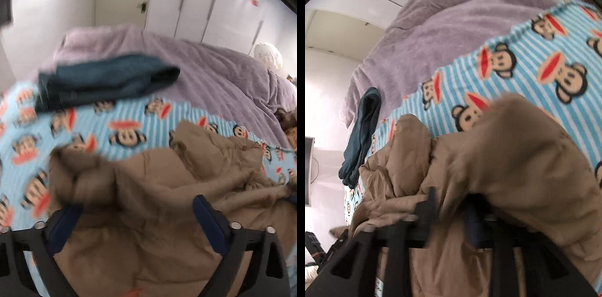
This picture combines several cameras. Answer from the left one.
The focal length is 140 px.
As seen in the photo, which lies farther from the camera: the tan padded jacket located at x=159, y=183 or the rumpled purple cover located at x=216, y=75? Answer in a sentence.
The rumpled purple cover is further.
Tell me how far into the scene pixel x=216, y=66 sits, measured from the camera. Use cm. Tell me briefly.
About 64 cm from the camera.
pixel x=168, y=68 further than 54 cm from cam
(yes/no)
no
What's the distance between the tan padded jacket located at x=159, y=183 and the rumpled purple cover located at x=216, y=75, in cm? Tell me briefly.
~69 cm
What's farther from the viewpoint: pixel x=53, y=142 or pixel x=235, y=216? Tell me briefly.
Pixel x=53, y=142.
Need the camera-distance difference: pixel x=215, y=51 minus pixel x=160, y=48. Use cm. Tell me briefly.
Around 9 cm deeper.
